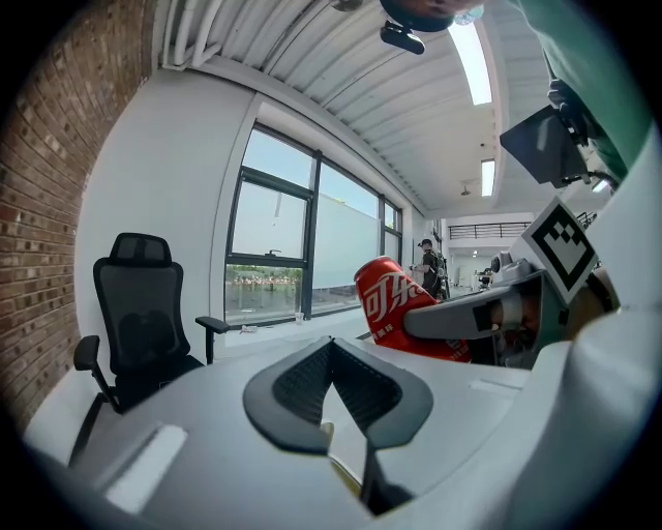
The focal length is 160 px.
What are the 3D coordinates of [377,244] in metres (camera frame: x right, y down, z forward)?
(0.888, -0.363, 2.799)

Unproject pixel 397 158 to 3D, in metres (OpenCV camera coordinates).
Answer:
(1.113, -1.711, 2.127)

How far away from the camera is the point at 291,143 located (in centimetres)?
153.8

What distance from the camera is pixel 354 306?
7.794ft

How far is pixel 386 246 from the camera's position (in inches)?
118.78

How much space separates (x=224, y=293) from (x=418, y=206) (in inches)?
163.20

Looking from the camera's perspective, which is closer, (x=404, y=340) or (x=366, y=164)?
(x=404, y=340)

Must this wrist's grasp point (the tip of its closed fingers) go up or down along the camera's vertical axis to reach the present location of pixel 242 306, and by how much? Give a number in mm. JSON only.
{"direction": "down", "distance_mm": 347}

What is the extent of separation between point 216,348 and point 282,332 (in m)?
0.59

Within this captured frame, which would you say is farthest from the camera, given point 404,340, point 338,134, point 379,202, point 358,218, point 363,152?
point 379,202

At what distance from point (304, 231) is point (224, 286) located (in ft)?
3.27

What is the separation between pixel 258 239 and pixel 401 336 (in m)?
1.49

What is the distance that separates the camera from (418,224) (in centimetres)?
350.2

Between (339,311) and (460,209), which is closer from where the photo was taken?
(339,311)

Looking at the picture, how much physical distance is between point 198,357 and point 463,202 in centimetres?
527.0

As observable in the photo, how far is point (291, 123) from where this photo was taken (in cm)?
131.0

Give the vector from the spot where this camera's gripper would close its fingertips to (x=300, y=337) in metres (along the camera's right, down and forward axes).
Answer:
(-0.277, 0.644, 1.275)

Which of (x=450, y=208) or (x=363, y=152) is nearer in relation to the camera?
(x=363, y=152)

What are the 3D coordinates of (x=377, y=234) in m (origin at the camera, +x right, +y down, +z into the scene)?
(0.889, -0.556, 2.791)

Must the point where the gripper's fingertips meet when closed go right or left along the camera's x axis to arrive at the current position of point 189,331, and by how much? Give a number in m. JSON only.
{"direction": "left", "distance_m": 0.937}

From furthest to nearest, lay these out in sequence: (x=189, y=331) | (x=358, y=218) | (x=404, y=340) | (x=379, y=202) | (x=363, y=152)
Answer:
(x=379, y=202) > (x=358, y=218) > (x=363, y=152) > (x=189, y=331) > (x=404, y=340)

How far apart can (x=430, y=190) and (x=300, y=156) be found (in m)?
2.87

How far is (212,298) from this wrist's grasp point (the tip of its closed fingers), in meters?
1.14

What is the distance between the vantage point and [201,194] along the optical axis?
82.7 centimetres

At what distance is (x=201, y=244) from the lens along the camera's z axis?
85.5 centimetres

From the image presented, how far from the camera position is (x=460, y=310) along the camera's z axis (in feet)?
0.34

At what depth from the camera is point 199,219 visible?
835 mm
